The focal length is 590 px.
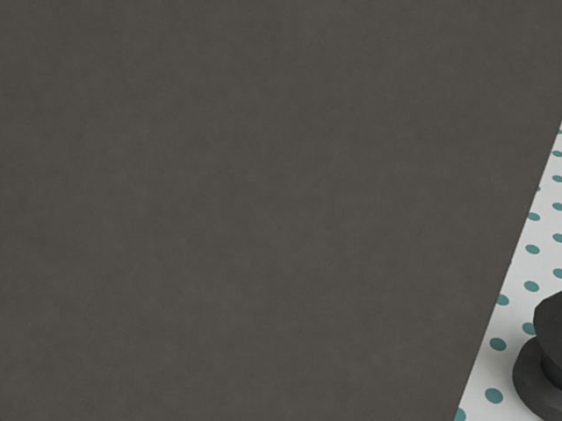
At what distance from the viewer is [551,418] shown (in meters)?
0.621

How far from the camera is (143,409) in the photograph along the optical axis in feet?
1.246

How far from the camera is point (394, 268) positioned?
26.4cm

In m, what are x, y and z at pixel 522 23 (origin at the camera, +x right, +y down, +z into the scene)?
(0.076, -0.059, 0.185)

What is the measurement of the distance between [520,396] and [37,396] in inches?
19.78

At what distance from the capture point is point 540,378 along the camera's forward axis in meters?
0.633

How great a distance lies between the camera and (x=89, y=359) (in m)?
0.351

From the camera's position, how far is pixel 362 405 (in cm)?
34.0

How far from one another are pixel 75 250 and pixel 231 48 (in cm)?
13.9

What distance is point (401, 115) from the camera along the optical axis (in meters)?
0.213

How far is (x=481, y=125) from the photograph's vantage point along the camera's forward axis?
21.1 centimetres

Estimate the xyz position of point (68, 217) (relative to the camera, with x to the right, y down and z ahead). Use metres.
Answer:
(-0.097, 0.003, 0.274)

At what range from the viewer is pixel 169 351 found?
333 millimetres

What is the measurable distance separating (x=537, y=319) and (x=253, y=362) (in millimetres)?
387

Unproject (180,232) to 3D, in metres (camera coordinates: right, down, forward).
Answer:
(-0.046, 0.010, 0.270)
